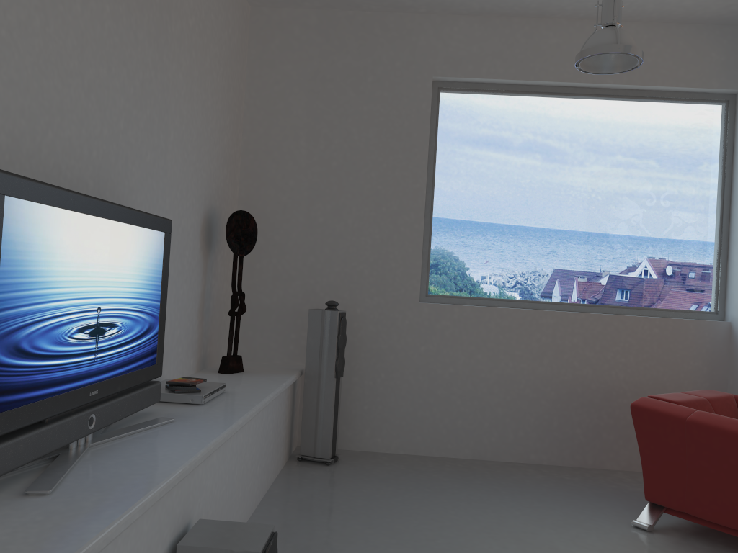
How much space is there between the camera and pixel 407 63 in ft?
16.7

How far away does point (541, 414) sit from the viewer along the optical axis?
16.4 feet

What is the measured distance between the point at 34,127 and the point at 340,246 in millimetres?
2971

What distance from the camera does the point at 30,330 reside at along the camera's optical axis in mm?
1934

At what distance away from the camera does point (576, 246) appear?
202 inches

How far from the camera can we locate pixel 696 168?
5.08 m

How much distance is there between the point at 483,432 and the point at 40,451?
3615mm

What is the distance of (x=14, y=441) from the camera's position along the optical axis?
1.88 m

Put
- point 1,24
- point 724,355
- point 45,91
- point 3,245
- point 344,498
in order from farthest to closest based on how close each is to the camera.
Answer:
point 724,355 > point 344,498 > point 45,91 > point 1,24 > point 3,245

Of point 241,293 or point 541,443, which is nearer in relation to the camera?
point 241,293

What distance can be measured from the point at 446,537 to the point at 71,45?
2.92 meters

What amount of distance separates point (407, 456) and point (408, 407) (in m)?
0.38

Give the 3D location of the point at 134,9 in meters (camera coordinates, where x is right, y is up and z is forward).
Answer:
(-1.12, 1.28, 3.06)

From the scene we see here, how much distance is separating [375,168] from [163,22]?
209 centimetres

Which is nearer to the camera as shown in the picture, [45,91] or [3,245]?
[3,245]

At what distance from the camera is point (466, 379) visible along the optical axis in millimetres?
5023

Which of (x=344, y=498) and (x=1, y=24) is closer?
(x=1, y=24)

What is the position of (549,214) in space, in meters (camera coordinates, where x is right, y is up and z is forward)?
(1.45, 0.50, 5.14)

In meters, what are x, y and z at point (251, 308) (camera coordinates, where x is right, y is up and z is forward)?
(-0.94, -0.26, 5.12)

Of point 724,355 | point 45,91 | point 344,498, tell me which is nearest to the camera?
point 45,91

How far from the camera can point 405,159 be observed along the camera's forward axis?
5075 millimetres

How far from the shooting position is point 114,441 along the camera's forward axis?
2.47 meters

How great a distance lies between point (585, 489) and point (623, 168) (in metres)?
2.49
